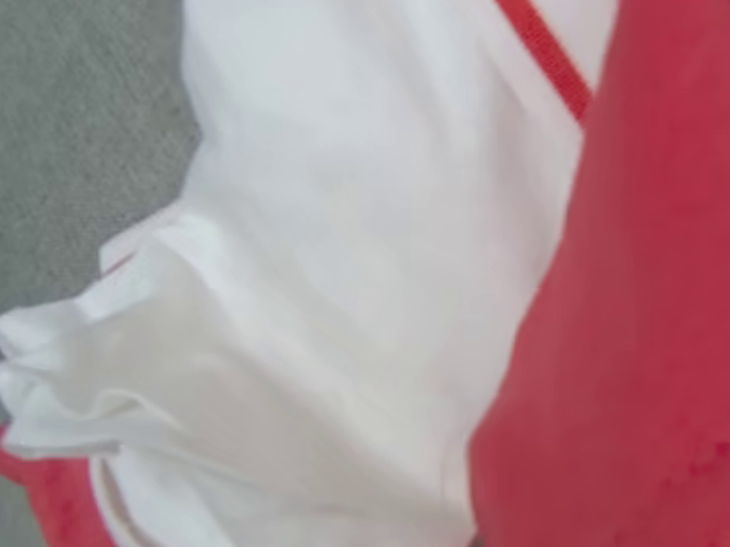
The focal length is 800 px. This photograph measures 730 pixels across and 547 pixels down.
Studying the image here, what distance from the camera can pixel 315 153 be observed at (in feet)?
0.405

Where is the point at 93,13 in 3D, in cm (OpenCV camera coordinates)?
(-5.5, -5.4, 19.1)

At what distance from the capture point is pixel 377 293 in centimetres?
12.1

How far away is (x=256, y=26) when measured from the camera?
13.1 centimetres

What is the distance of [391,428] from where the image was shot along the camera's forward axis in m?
0.119

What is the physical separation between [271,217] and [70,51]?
9.2cm

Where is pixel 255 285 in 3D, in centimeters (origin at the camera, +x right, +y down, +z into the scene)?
(-1.6, 0.2, 13.1)

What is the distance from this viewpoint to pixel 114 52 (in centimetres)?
18.5

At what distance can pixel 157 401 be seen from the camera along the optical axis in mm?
136

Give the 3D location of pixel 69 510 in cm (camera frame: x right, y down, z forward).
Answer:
(-5.8, 4.8, 17.5)

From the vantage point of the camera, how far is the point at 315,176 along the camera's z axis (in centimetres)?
12.3

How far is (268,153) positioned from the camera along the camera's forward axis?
12.8 centimetres

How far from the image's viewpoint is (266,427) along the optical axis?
12.8 centimetres
